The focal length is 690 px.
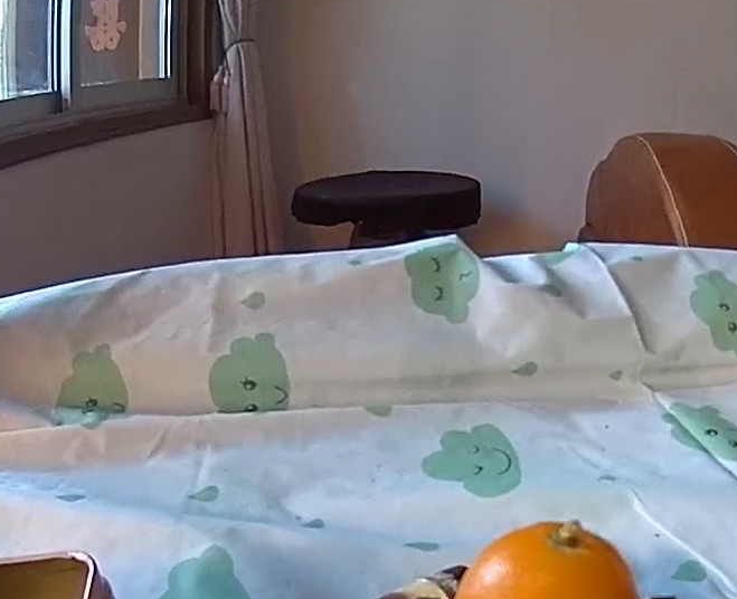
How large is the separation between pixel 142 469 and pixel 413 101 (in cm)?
228.7

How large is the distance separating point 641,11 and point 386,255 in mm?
2187

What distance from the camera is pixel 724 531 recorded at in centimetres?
22.6

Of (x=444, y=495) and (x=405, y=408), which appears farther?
(x=405, y=408)

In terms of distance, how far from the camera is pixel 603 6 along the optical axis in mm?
2169

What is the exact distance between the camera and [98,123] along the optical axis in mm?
1711

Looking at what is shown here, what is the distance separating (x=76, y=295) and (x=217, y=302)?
0.306 ft

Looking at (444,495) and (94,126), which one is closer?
(444,495)

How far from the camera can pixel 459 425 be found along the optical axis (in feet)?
1.088

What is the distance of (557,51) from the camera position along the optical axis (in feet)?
7.409

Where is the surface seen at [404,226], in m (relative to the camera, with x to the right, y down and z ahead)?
(0.102, -0.220, 2.057)

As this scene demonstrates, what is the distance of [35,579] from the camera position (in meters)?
0.183

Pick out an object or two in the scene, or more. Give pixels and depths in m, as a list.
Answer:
- counter [341,486]: 0.290 m

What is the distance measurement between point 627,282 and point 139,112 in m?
1.793

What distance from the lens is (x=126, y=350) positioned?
366mm

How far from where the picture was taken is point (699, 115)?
7.176 ft

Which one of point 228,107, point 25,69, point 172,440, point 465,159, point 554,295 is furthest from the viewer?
point 465,159

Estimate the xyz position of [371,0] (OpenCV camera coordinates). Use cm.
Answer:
(-4.5, -110.3, 236.3)
